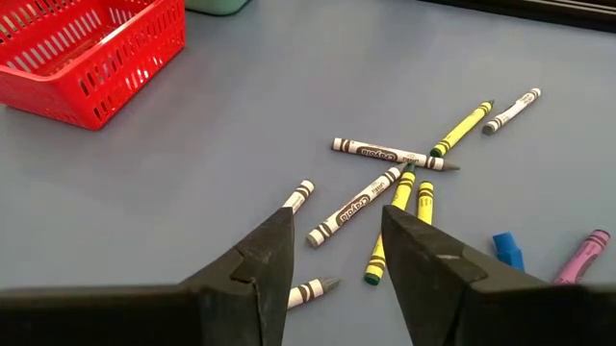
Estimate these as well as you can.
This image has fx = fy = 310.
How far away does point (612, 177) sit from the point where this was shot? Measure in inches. 9 inches, roughly.
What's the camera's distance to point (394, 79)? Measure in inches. The camera is 11 inches from point (394, 79).
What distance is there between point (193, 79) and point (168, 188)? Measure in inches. Estimated: 5 inches.
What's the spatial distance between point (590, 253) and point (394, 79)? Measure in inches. Looks like 7 inches.
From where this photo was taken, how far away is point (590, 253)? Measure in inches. Close to 7 inches.
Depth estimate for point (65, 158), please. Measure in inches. Roughly 9 inches from the viewpoint.
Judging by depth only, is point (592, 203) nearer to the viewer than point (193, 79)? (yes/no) Yes.
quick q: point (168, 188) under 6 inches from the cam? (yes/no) No.
